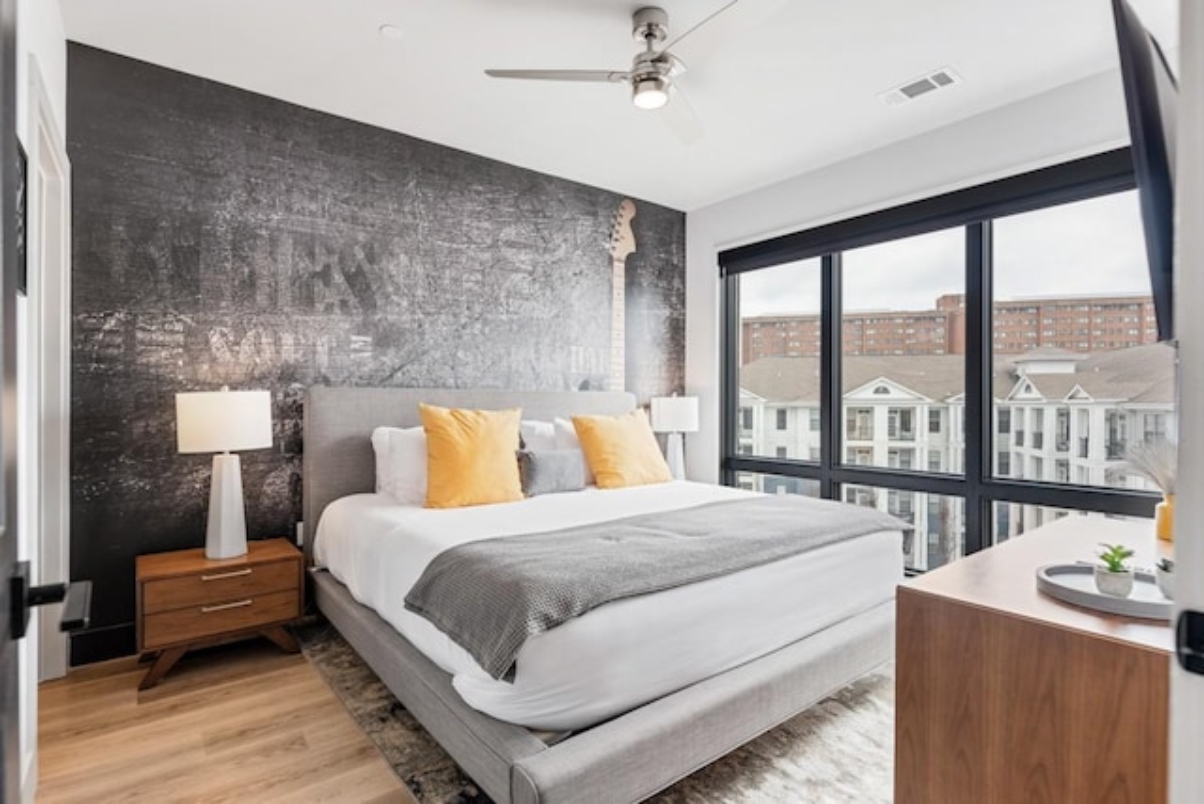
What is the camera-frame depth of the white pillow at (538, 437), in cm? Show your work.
Edge pixels: (520, 434), (555, 434)
Real size across the line of sight ~ 21.8 cm
Size in the image = 555 - 520 = 35 px
Focal length ~ 600 px
Depth = focal length * real size / size in the image = 600 * 21.8 / 35 = 373.7 cm
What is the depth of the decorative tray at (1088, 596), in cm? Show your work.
Edge pixels: (1036, 581), (1173, 601)
Real size across the line of sight ~ 26.5 cm
Size in the image = sqrt((1173 - 1036)**2 + (601 - 581)**2) = 138 px
Depth = focal length * real size / size in the image = 600 * 26.5 / 138 = 115.2 cm
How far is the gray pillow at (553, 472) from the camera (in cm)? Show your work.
Edge pixels: (520, 473), (587, 473)
Real size across the line of sight ~ 38.3 cm
Size in the image = 587 - 520 = 67 px
Depth = focal length * real size / size in the image = 600 * 38.3 / 67 = 343.0 cm
